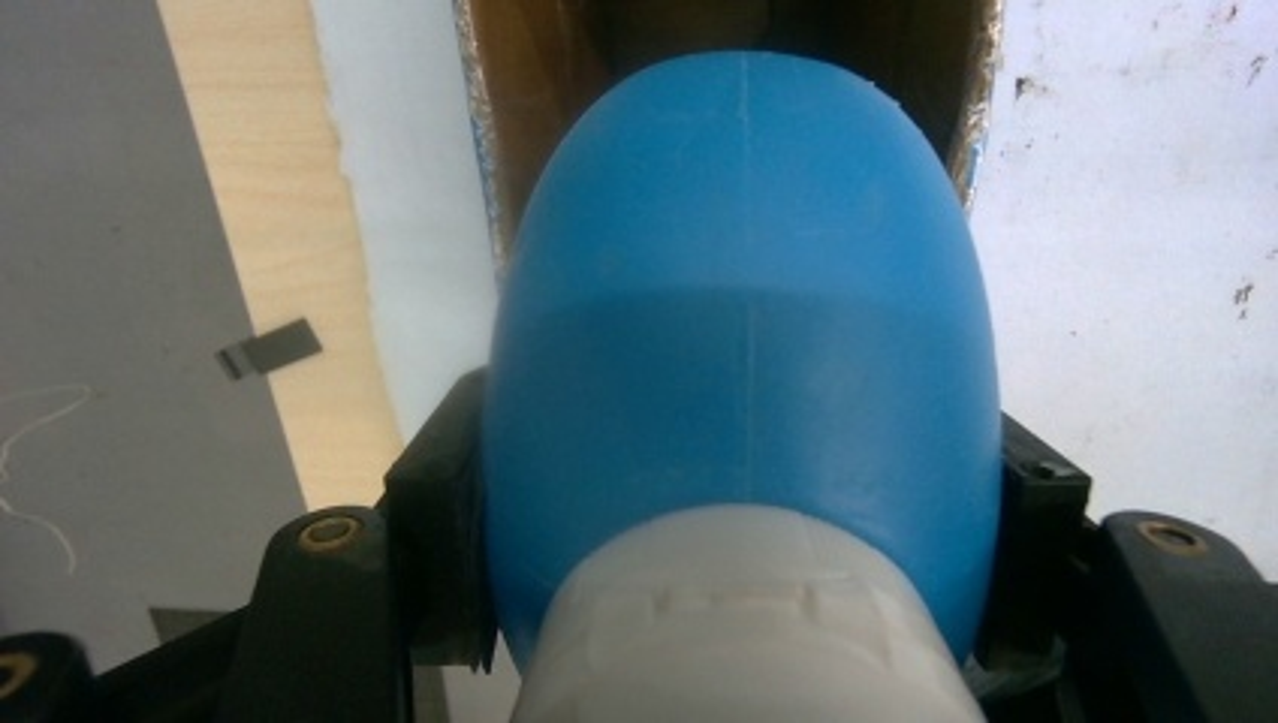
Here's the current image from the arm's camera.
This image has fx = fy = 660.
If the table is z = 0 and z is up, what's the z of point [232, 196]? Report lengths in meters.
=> About 0.000 meters.
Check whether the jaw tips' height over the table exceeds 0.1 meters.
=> Yep.
